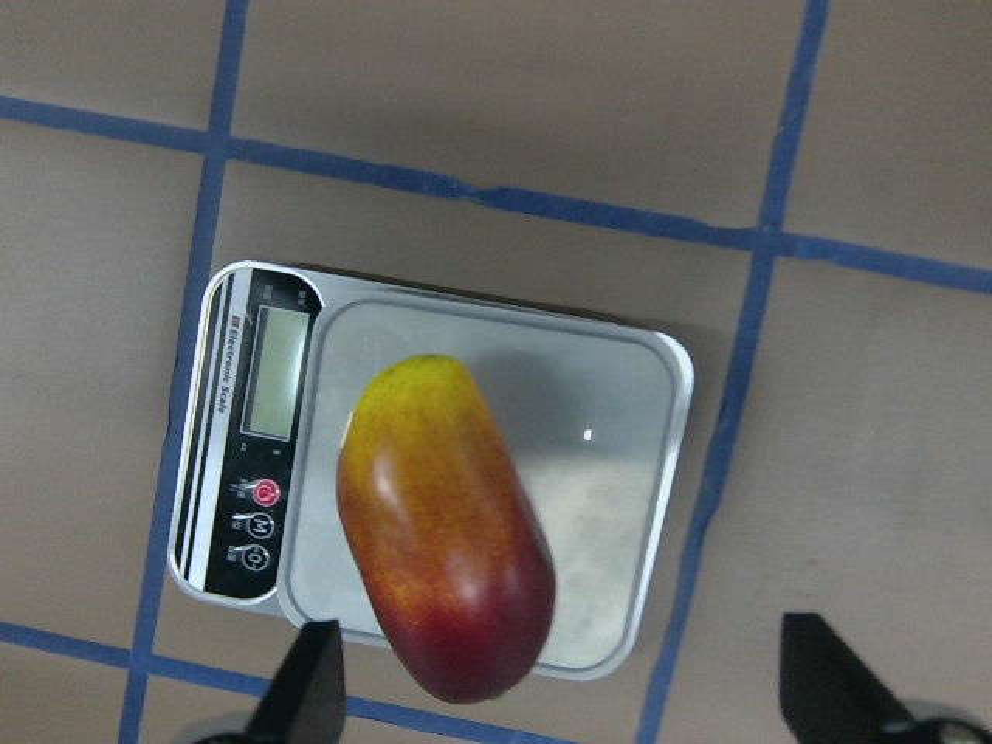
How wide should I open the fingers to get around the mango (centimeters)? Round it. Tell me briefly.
It measures about 6 centimetres.

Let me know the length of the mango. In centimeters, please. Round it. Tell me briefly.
around 11 centimetres

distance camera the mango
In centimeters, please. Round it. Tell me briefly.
I'd say 22 centimetres.

